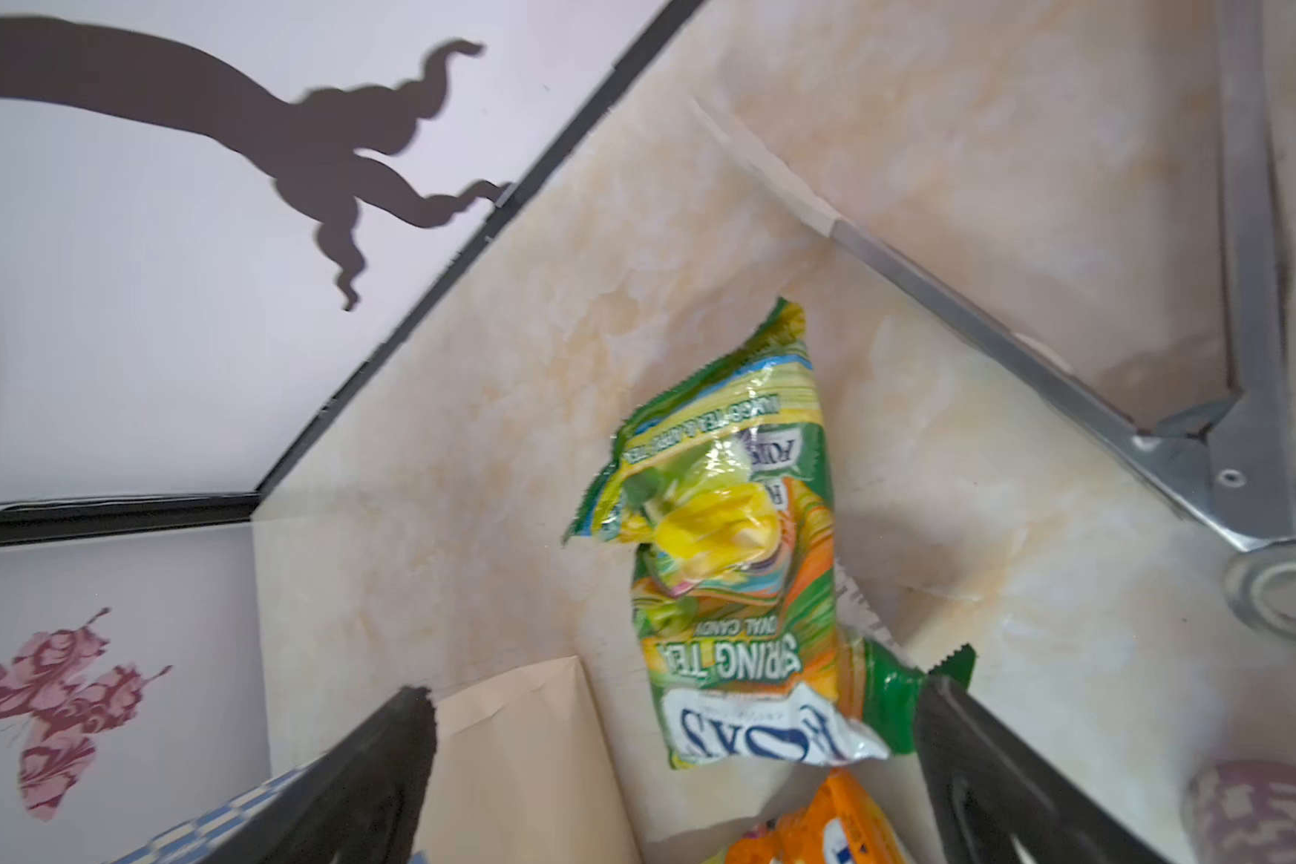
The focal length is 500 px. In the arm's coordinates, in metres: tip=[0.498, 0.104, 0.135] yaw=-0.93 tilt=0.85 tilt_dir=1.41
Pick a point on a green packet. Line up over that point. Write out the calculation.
Green packet: pixel (770, 681)
Spot straight below the gripper: (810, 637)
Error right in the image ~ -0.018 m
Error up in the image ~ -0.018 m
Image right, in the arm's axes = (cos(yaw), sin(yaw)) = (cos(-0.93), sin(-0.93)) = (0.598, -0.802)
Image up, in the arm's axes = (-sin(yaw), cos(yaw)) = (0.802, 0.598)
Move = error right * image right + error up * image up = -0.018 * (0.598, -0.802) + (-0.018) * (0.802, 0.598) = (-0.025, 0.004) m
New position = tip + move = (0.498, 0.104) + (-0.025, 0.004) = (0.473, 0.108) m
Distance to move = sqrt((-0.025)**2 + 0.004**2) = 0.025 m
Lined up before the move (within 0.02 m)? 0.025 >= 0.02, so no
